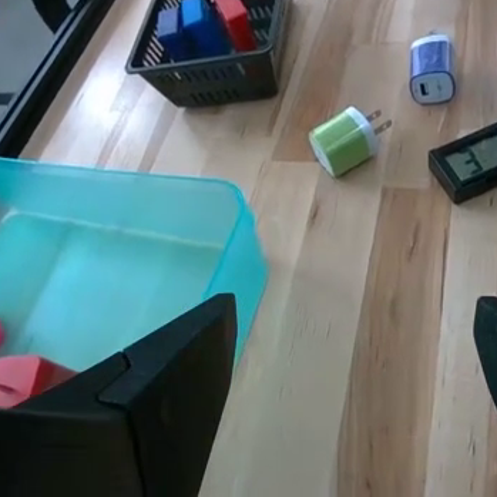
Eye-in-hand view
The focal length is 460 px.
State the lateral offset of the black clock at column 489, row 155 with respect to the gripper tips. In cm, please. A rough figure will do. 9 cm to the right, approximately.
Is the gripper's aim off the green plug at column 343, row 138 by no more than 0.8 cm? No
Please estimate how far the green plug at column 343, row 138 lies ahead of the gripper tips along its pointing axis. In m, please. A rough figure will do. 0.20 m forward.
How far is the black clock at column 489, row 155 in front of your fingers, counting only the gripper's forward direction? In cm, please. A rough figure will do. It's 18 cm.
